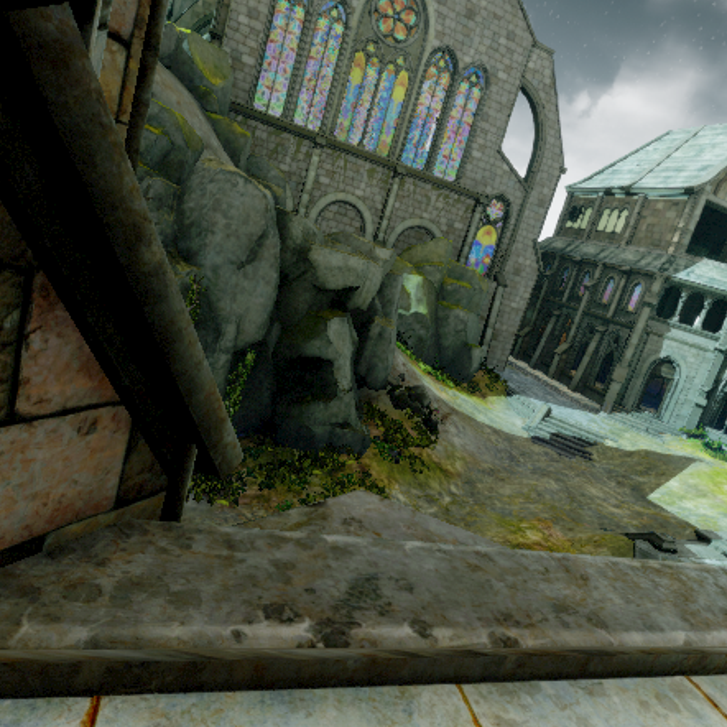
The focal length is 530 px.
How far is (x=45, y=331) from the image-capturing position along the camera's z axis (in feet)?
5.22

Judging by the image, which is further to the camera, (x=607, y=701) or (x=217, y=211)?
(x=217, y=211)

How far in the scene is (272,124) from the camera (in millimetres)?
28220

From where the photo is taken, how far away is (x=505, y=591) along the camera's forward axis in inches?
94.3

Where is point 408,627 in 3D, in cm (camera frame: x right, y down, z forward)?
(18, 99, 200)

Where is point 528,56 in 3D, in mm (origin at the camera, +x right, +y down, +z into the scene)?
(10020, -18445, 30808)

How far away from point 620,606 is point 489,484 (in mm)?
18942

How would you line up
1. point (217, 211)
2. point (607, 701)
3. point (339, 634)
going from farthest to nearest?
point (217, 211)
point (607, 701)
point (339, 634)

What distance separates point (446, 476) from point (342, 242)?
9843mm

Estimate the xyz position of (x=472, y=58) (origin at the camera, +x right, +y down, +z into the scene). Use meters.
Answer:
(6.48, -17.84, 30.12)

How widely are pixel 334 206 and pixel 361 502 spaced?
29574 millimetres

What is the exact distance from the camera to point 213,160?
15555mm

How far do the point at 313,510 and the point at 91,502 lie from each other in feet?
3.35

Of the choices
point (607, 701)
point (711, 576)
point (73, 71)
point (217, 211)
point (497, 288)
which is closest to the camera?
point (73, 71)

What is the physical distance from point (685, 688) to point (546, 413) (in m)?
27.1

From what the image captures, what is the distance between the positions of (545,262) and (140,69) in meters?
43.3

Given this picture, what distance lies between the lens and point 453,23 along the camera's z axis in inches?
1153

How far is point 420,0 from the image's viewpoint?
2861 cm

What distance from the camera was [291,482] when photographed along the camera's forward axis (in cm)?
1568

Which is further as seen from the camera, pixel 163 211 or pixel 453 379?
pixel 453 379

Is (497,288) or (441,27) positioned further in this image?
(497,288)

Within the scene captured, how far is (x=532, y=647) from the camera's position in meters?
2.10

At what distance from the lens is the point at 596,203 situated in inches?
1568
